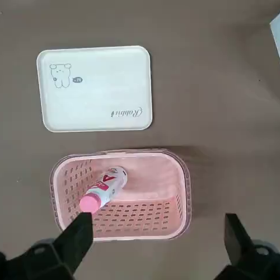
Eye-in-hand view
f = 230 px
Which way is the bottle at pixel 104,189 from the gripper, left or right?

left

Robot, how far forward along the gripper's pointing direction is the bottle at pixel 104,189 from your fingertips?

329 mm

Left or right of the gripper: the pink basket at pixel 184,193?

right

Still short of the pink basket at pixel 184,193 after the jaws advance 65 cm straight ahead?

no

